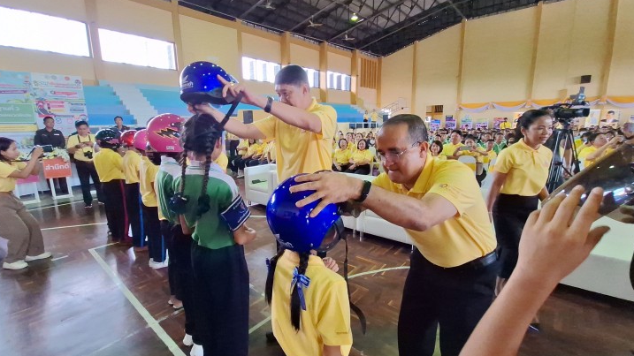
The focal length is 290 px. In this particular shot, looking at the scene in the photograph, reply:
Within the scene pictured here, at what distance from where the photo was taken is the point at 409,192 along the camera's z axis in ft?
4.43

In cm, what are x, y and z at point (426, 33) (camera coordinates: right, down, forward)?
(758, -1006, 2053)

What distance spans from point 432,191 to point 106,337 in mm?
2759

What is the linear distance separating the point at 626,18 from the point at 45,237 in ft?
72.4

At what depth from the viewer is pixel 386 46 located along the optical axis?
22439mm

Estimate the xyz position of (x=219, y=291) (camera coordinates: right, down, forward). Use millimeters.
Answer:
(-550, 643, 1641)

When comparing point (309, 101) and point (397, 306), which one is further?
point (397, 306)

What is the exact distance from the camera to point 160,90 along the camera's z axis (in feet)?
37.8

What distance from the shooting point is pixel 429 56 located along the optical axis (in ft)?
65.2

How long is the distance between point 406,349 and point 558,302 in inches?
82.8

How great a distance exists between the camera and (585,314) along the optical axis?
2546 mm

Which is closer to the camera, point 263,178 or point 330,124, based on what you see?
point 330,124

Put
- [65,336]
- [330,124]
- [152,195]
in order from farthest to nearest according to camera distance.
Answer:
1. [152,195]
2. [65,336]
3. [330,124]

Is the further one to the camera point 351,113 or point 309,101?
point 351,113

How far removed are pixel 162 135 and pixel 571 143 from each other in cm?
415

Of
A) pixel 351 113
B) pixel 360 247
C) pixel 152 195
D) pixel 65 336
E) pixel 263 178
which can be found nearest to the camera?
pixel 65 336

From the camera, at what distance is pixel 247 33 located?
14.8m

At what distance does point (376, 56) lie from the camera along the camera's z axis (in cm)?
2317

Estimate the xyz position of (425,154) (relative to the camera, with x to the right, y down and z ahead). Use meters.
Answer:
(0.49, -0.11, 1.34)

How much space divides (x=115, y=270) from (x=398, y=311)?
3208 millimetres

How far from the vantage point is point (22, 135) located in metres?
6.77

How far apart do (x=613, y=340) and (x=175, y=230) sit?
3.39m

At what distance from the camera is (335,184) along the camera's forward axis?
0.90m
